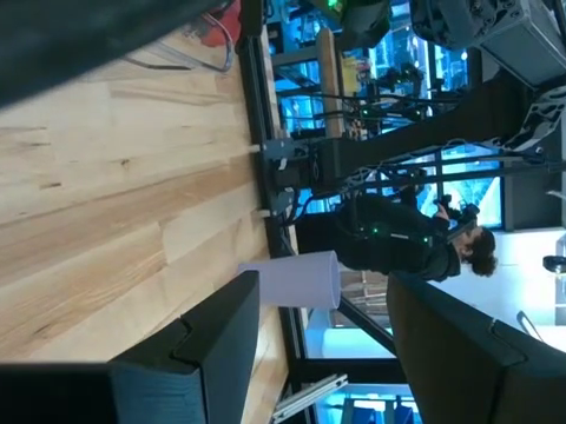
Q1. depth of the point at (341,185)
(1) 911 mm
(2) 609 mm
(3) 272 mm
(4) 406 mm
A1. (2)

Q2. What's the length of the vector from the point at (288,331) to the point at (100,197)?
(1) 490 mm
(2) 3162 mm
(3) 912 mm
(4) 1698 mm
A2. (1)

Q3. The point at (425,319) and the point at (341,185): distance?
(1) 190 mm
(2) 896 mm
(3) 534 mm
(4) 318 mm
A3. (3)

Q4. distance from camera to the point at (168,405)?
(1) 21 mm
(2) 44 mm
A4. (2)

